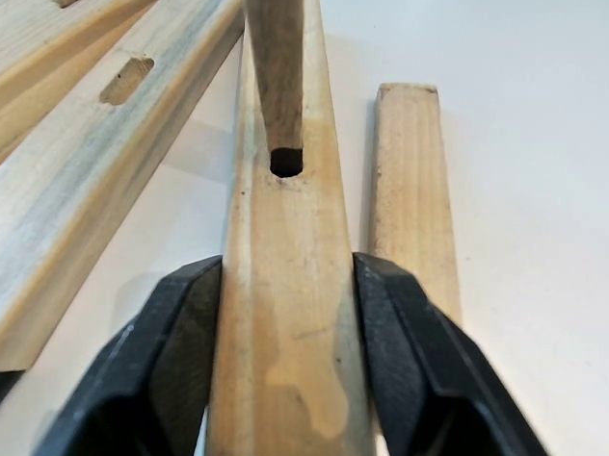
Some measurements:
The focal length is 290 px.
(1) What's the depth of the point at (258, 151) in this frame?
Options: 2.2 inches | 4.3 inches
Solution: 4.3 inches
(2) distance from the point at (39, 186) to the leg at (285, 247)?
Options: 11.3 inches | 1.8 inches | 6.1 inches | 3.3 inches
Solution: 3.3 inches
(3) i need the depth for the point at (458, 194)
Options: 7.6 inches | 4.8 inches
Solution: 4.8 inches
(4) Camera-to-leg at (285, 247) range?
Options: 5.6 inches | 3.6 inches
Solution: 3.6 inches
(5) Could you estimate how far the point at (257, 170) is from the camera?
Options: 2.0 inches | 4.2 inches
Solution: 4.2 inches
